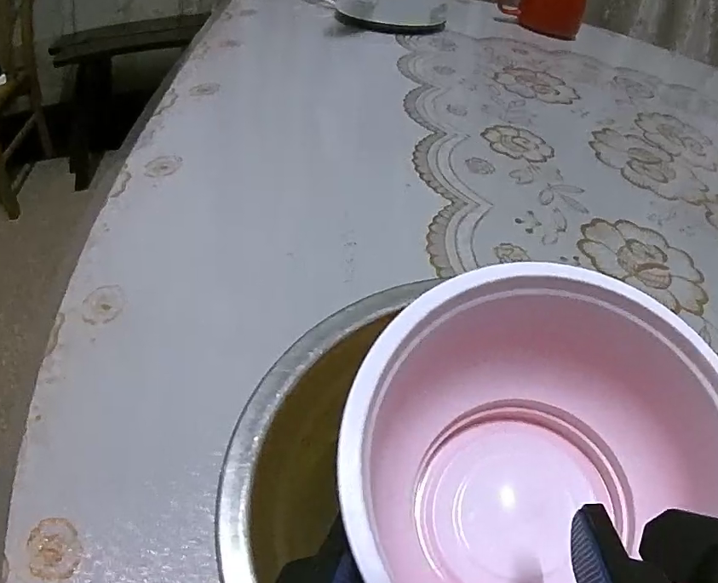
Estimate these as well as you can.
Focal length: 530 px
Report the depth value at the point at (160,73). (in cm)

roughly 177.8 centimeters

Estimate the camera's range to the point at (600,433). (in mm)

roughly 145 millimeters

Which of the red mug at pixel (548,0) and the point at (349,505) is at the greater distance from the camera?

the red mug at pixel (548,0)

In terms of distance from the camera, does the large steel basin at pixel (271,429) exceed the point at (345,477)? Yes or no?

yes

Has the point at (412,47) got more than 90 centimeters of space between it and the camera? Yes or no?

no

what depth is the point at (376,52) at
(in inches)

roughly 19.4 inches

